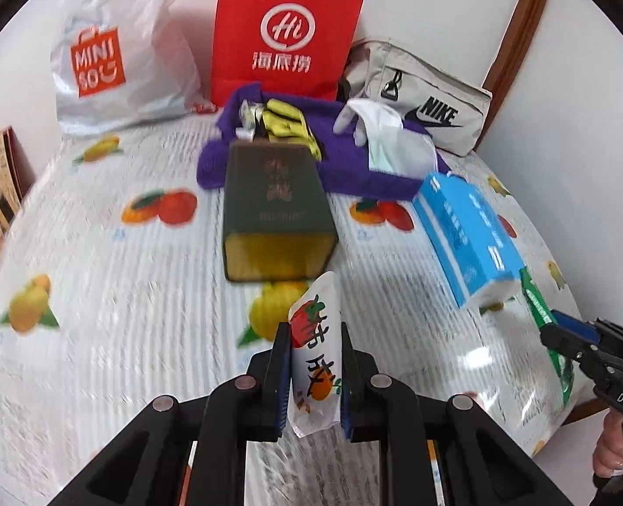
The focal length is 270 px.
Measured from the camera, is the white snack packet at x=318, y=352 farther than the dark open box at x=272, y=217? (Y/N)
N

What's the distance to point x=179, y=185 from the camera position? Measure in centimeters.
Around 26.4 centimeters

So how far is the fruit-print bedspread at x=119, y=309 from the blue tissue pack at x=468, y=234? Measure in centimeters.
Around 32.4 centimeters

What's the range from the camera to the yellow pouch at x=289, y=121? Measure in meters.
Around 0.321 meters

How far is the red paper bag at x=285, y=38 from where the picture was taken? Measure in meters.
Around 0.325 meters

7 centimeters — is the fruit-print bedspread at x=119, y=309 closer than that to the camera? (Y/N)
N

